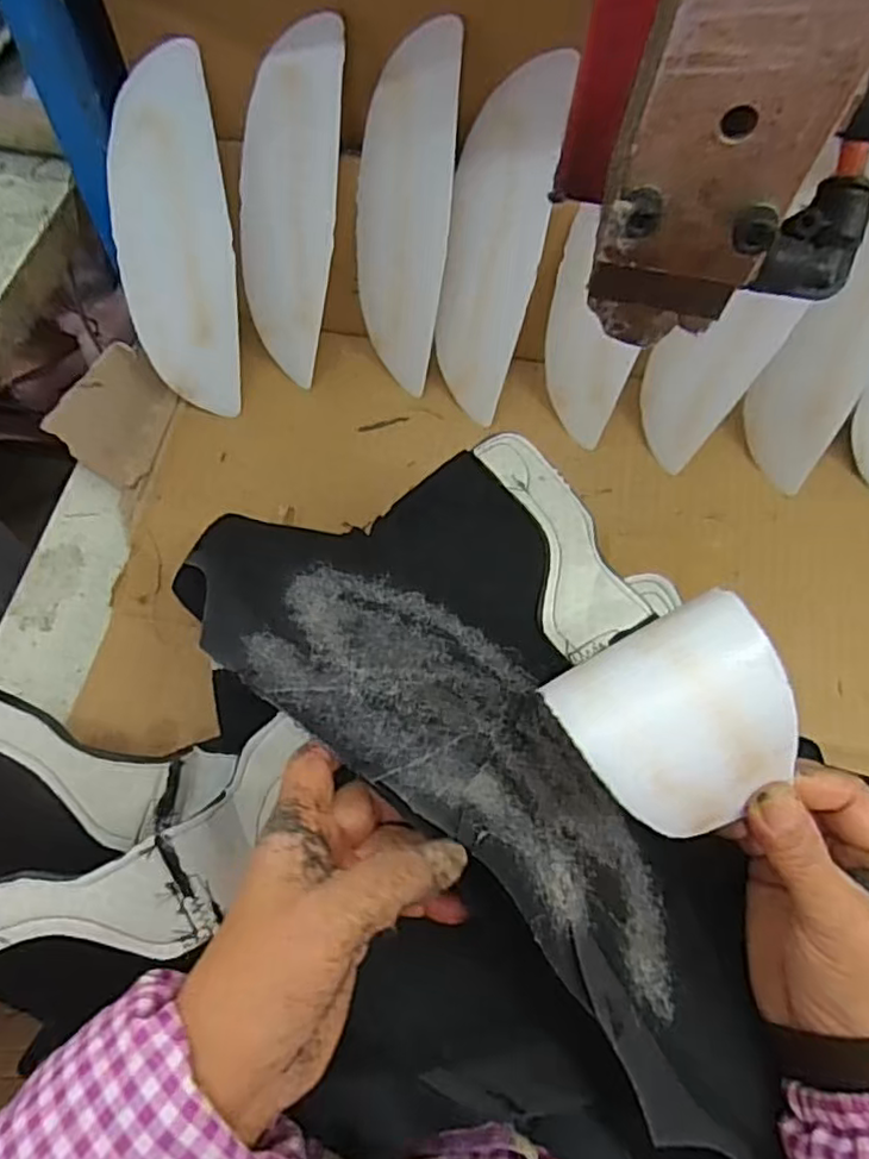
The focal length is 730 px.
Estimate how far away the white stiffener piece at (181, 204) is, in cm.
47.8
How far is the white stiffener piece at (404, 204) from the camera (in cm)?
48.1
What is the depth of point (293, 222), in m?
0.479
